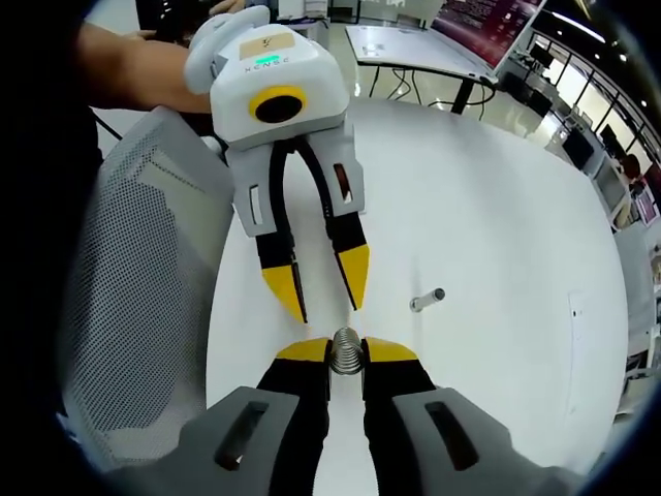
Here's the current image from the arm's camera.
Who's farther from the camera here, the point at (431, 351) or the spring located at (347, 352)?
The point at (431, 351)
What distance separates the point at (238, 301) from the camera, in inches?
8.6 in
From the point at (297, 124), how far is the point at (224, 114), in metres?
0.043 m
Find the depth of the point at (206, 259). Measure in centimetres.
25.4 cm
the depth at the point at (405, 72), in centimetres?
54.5 cm
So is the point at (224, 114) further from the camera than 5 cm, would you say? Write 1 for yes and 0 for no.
1
